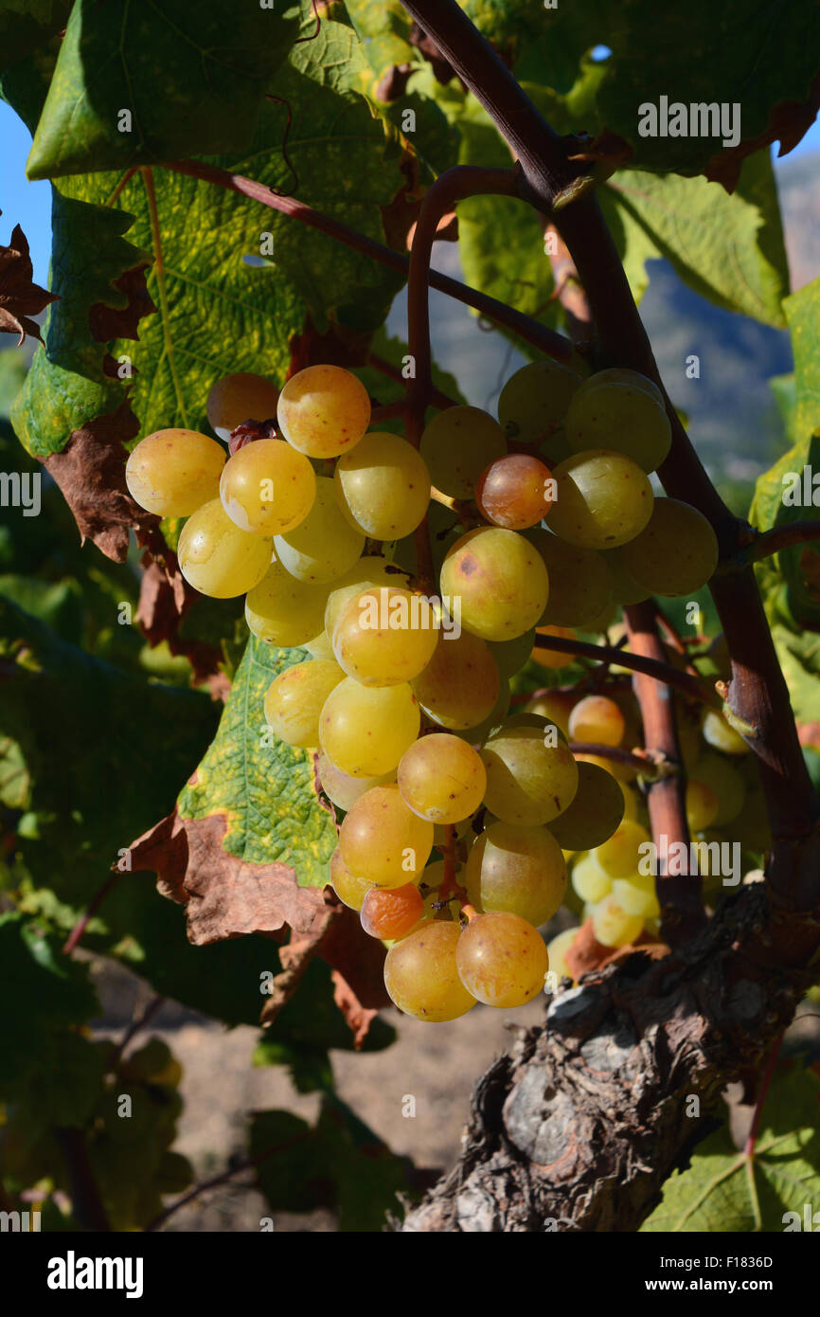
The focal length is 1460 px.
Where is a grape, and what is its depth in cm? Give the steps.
Pixel: (495, 584)
Edges: (468, 532), (522, 634)
Size in the image = √((522 - 468)² + (634 - 532)²) = 115 px
Real size ≈ 2.0 cm
Depth = focal length × real size / size in the image = 1460 × 2.0 / 115 = 25.4 cm
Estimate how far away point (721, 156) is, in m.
0.284
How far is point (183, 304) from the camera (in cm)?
35.2
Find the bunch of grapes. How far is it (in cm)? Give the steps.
Pixel: (442, 641)
Edges: (347, 373), (532, 995)
Size in the image = √((532 - 347)² + (995 - 373)²) = 649 px
Real size ≈ 11.7 cm
Depth = focal length × real size / size in the image = 1460 × 11.7 / 649 = 26.3 cm
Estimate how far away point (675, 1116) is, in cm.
33.9
